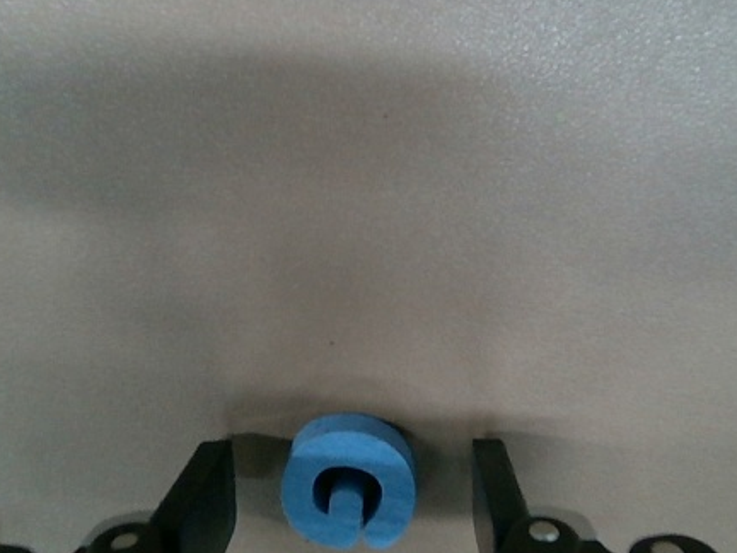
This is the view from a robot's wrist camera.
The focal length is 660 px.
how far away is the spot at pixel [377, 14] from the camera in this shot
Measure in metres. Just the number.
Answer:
0.131
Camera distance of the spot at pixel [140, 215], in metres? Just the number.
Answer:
0.146
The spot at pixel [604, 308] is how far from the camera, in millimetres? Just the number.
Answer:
147
